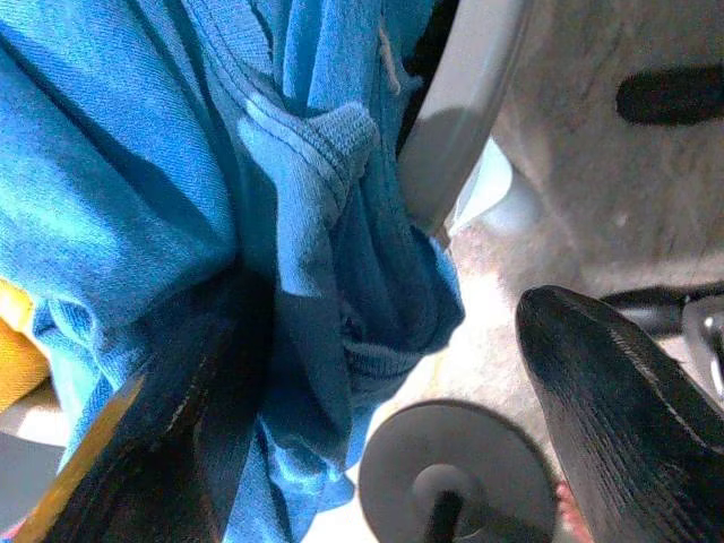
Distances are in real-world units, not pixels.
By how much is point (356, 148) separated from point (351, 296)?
30mm

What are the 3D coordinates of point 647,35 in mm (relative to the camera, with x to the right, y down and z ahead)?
(377, -315, 597)

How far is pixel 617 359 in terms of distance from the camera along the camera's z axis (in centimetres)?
6.7

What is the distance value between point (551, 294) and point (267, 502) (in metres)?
0.074

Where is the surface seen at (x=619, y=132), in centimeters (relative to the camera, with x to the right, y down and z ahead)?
(34.7, -18.9, 61.1)

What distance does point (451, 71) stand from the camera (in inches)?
4.32

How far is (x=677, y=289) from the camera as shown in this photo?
0.602 metres

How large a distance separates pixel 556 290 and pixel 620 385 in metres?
0.030

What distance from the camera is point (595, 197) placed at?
623 millimetres

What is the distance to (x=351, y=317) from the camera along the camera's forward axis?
0.094m

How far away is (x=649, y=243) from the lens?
606mm

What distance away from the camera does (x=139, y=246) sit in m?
0.078

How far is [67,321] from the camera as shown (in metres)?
0.081

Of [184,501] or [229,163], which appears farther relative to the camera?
[229,163]

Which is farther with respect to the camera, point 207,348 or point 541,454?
point 541,454

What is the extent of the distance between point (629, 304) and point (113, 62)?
65.5 centimetres

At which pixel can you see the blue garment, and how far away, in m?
(316, 226), 0.081 m

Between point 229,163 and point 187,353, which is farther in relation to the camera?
point 229,163
